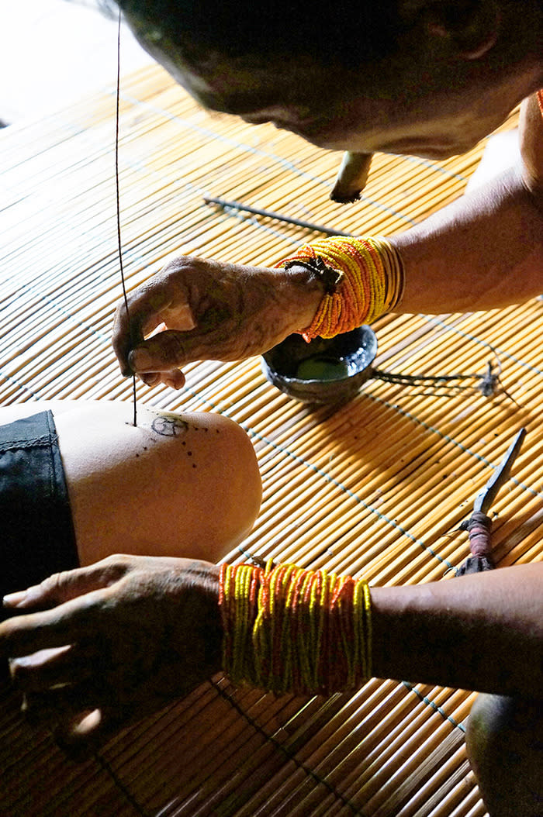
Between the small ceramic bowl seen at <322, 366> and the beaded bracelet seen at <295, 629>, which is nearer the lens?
the beaded bracelet

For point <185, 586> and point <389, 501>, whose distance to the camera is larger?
point <389, 501>

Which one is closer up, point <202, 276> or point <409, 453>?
point <202, 276>

